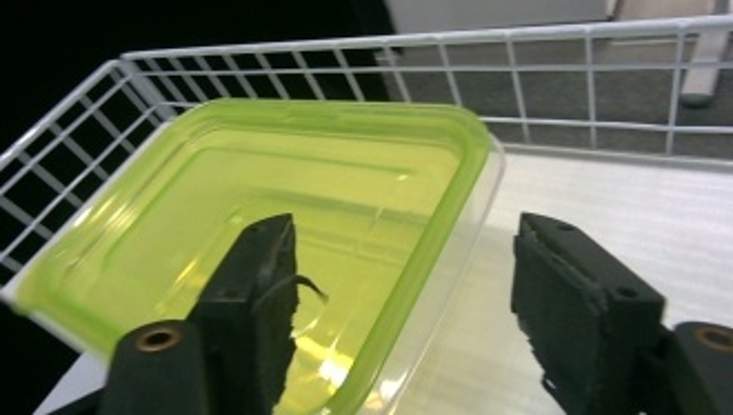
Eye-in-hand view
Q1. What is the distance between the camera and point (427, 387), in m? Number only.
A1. 0.145

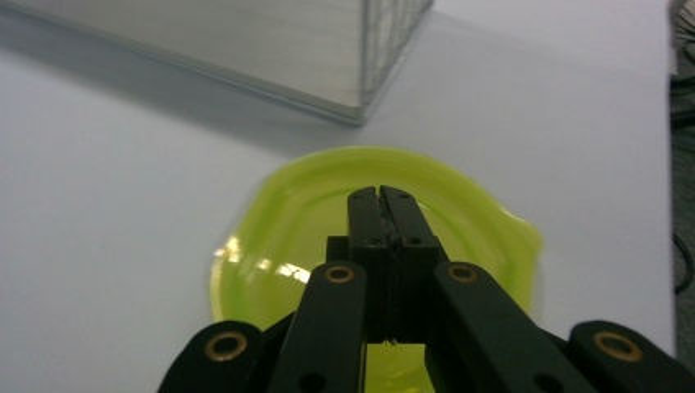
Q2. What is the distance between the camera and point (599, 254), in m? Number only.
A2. 0.191

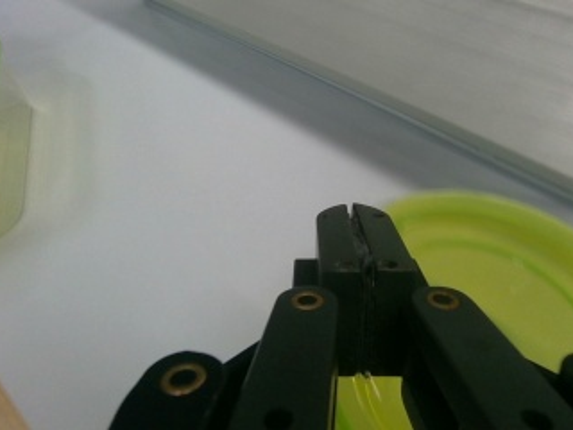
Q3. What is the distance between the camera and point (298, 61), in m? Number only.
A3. 0.270

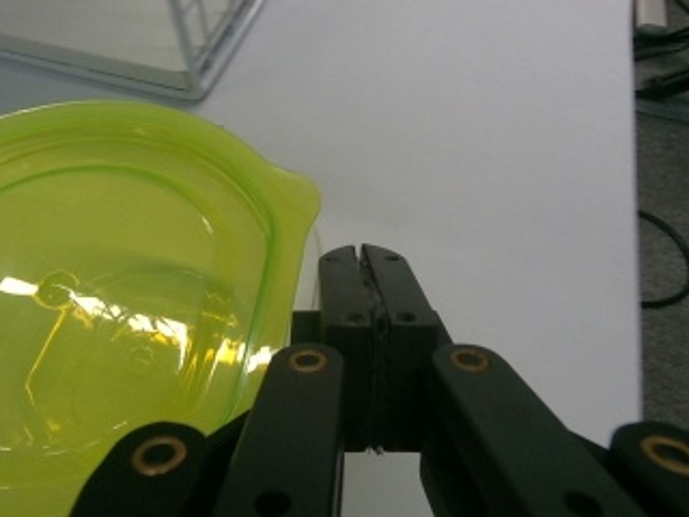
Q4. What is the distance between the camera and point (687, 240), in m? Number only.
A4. 1.023

